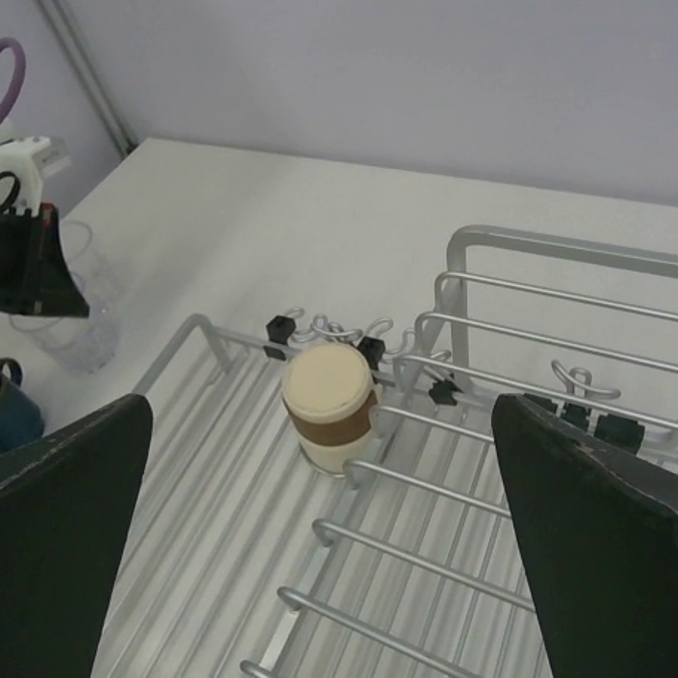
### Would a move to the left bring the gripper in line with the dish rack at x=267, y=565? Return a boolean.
true

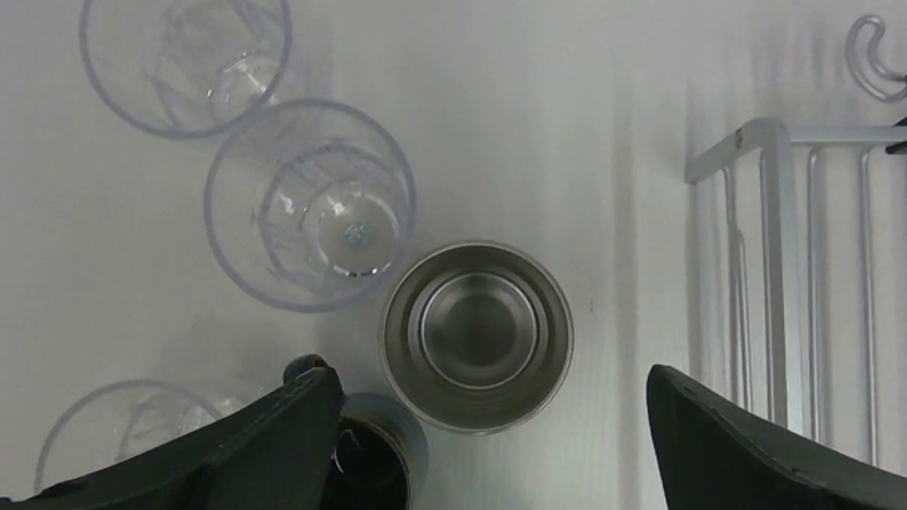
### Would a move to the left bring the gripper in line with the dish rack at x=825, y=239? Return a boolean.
false

